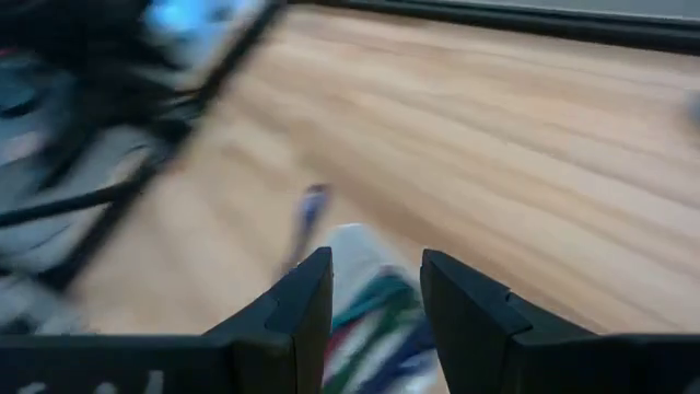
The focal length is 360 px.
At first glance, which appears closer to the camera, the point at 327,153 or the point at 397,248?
the point at 397,248

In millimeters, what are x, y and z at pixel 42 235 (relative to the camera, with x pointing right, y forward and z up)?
(-618, 710, -73)

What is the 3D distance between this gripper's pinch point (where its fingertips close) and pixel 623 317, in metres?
0.268

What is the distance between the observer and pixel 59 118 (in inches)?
36.72

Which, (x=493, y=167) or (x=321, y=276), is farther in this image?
(x=493, y=167)

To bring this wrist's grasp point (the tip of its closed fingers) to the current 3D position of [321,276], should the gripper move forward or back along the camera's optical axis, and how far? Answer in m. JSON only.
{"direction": "back", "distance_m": 0.026}

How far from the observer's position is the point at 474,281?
0.081 meters

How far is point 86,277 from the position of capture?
0.679m

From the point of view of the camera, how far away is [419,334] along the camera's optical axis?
12.78 inches

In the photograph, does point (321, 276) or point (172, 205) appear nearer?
point (321, 276)

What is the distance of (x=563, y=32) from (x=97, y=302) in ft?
2.652

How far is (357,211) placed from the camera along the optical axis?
428 millimetres

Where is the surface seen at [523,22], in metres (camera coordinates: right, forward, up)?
(0.206, 0.415, 0.209)

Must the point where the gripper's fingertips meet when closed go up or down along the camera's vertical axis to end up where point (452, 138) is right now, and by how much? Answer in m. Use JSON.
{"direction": "up", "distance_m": 0.089}

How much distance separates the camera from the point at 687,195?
0.287 metres

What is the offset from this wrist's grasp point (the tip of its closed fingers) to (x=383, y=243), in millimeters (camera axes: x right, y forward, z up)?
(28, 284, -30)

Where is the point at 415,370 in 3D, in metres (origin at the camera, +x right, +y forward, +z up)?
(0.059, 0.314, -0.151)

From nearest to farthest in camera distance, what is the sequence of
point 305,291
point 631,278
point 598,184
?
point 305,291
point 631,278
point 598,184

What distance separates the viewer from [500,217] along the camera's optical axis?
0.349m

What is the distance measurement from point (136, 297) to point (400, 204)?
463 mm

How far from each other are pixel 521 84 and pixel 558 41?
0.064m

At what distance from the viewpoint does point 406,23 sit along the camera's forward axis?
53.2cm

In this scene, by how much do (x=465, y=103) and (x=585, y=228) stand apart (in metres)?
0.191

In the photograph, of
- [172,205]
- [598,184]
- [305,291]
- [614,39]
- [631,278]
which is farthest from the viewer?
[172,205]

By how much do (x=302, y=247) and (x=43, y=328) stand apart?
610mm

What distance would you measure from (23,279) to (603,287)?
2.809 feet

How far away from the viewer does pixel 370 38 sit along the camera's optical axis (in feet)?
1.836
